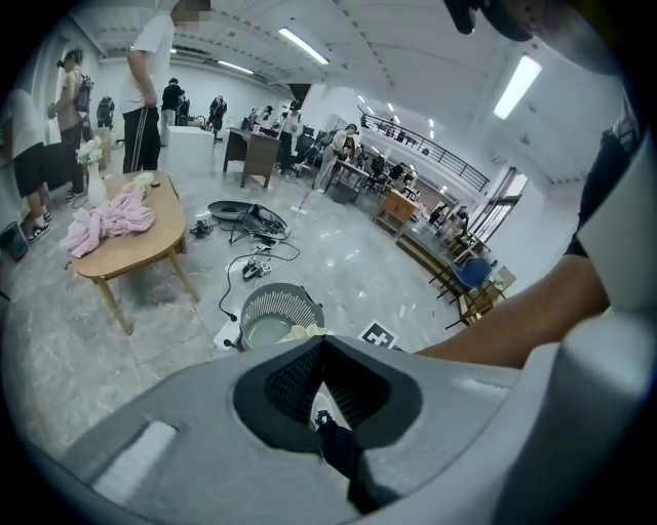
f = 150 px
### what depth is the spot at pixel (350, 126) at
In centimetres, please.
240.3 cm

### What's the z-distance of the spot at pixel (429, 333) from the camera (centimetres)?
129.1 cm

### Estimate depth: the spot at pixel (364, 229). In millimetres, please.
2535 mm

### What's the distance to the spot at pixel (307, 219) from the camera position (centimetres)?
194.9 cm

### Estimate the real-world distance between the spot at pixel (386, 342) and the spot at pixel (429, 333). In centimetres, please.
148.3 cm

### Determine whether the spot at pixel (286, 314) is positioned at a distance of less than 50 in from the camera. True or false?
true

